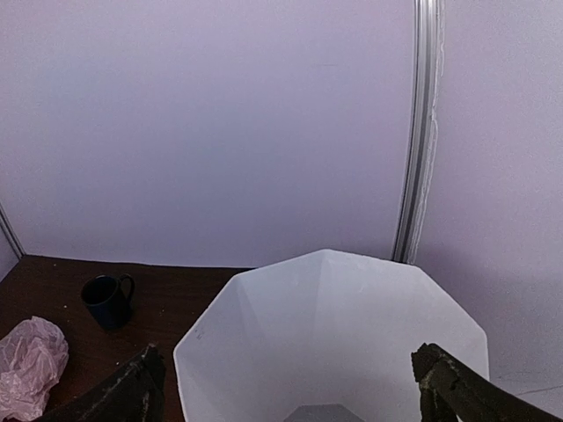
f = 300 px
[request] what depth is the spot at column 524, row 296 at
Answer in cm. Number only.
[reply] 22.6
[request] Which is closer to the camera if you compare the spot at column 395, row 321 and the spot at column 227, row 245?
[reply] spot at column 395, row 321
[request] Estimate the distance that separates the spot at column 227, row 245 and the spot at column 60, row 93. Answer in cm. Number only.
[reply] 52.9
